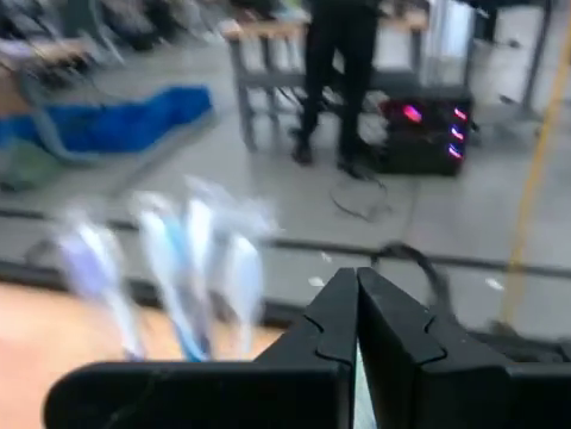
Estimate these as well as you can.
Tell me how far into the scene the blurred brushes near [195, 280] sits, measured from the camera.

~0.6 feet.

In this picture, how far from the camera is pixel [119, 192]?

~8.1 feet.

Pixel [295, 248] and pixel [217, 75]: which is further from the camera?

Pixel [217, 75].

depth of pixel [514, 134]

~8.9 feet.

